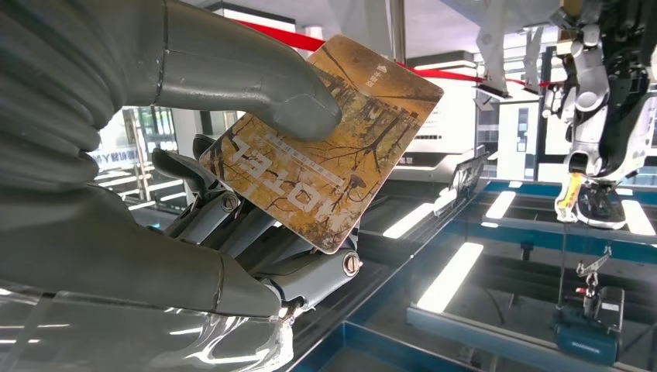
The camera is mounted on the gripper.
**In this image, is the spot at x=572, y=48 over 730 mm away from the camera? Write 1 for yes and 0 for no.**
1

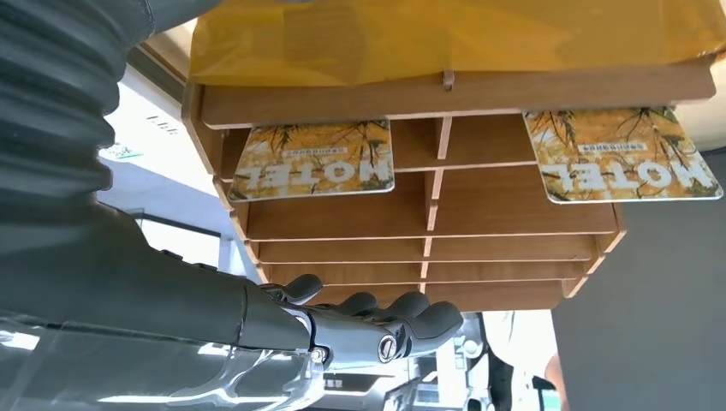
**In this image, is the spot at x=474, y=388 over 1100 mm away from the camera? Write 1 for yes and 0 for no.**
1

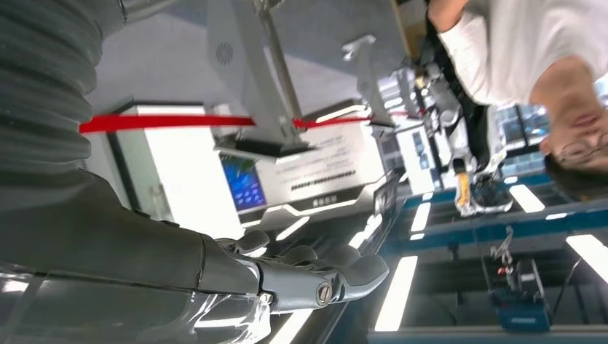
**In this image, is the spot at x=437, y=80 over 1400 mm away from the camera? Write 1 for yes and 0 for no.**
1

